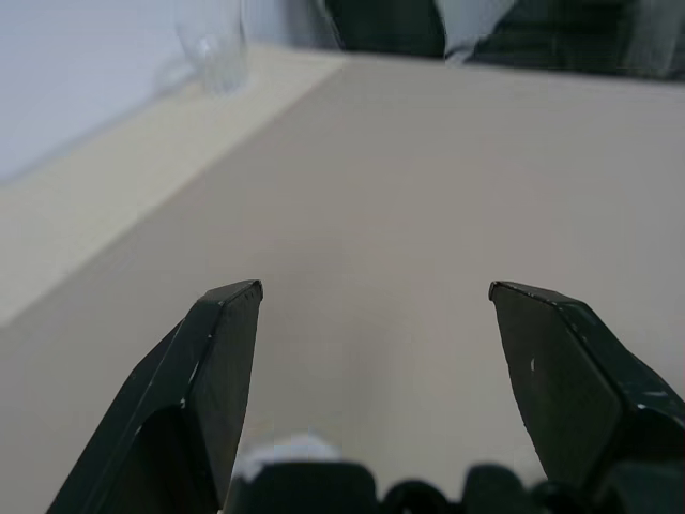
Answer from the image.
**How far away from the viewer does the spot at (224, 54) sit? (in centimeters)**
52.1

**If I'm looking through this camera, how far away is the spot at (549, 447)? (in centimeters)**
7.5

**Please report the distance between the lens and the spot at (195, 307). (in centimeters)**
7.6

**Can you measure the spot at (86, 263) to the spot at (634, 27)? (in centimeters)**
108.3

